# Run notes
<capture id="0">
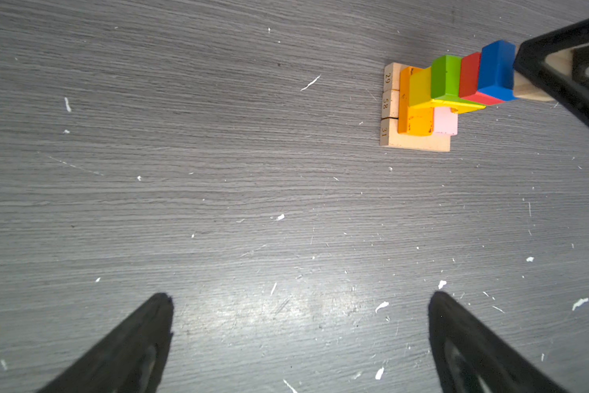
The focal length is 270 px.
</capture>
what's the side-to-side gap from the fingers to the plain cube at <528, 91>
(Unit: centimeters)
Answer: 14.8 to the right
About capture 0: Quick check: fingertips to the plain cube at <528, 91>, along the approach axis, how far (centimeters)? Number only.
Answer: 10.4
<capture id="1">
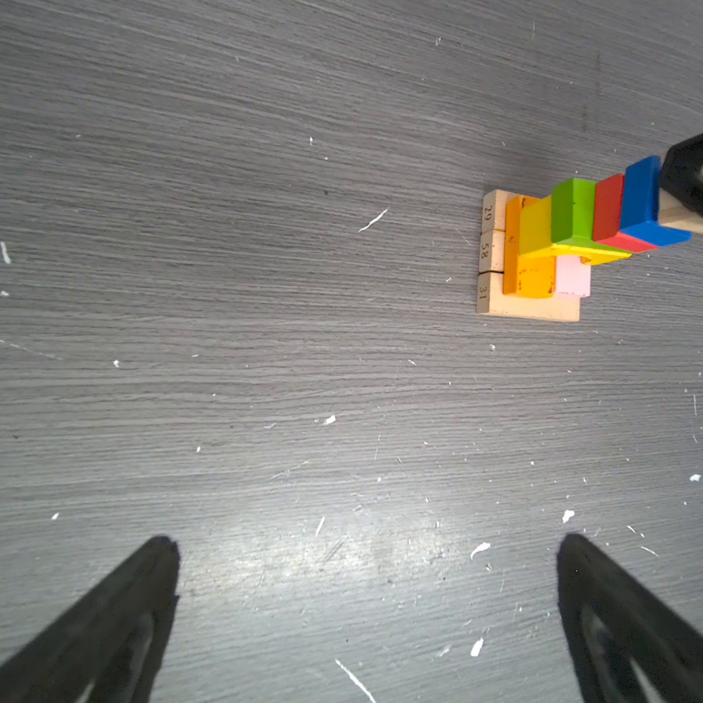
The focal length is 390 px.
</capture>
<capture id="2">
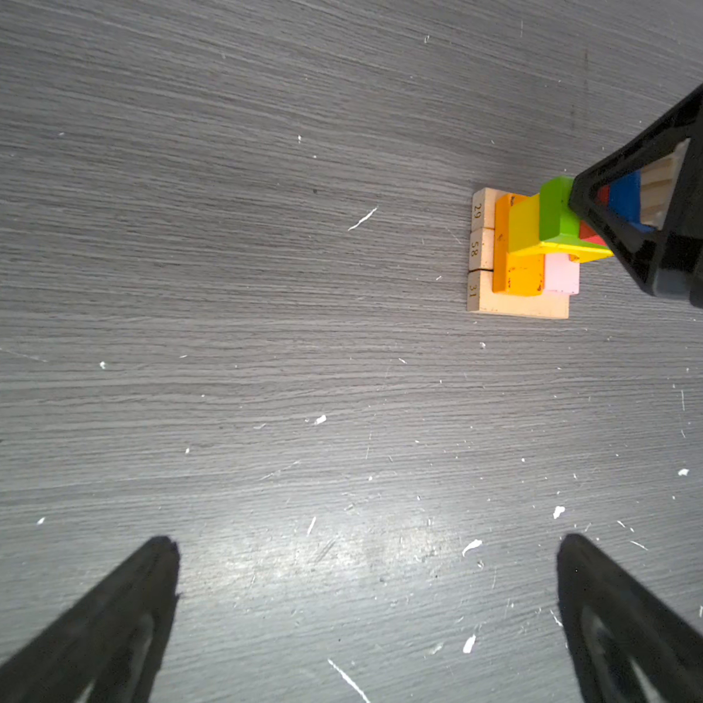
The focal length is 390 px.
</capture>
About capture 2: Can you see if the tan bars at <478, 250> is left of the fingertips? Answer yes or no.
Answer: no
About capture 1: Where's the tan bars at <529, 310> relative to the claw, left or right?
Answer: right
